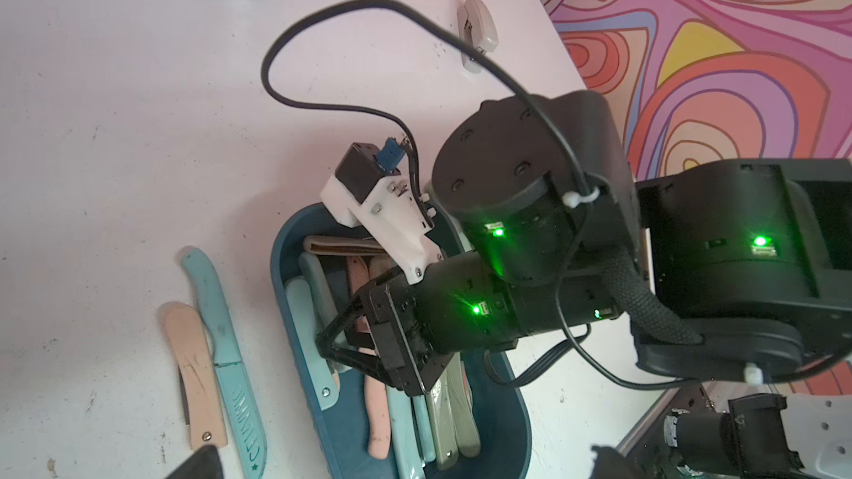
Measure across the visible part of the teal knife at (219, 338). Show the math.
True size ≈ 16.2 cm
Edge pixels: (193, 248), (261, 477)
Size in pixels = sqrt((261 - 193)^2 + (477 - 248)^2) = 239 px
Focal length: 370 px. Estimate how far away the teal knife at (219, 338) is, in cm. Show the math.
Depth = focal length * true size / size in pixels = 370 * 16.2 / 239 = 25.1 cm
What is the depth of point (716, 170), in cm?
15.8
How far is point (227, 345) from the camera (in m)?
0.268
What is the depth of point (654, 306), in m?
0.146
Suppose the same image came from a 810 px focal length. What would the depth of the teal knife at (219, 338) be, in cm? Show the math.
Depth = focal length * true size / size in pixels = 810 * 16.2 / 239 = 54.9 cm
